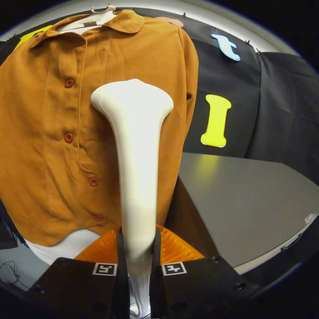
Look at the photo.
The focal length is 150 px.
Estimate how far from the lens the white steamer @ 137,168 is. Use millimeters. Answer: 114
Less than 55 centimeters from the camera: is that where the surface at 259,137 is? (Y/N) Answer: N.
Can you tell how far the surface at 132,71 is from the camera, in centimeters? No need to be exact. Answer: 17
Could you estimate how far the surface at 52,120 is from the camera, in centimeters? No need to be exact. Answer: 16
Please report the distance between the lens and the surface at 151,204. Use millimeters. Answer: 113
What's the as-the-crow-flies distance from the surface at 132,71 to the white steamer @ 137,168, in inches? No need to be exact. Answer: 7
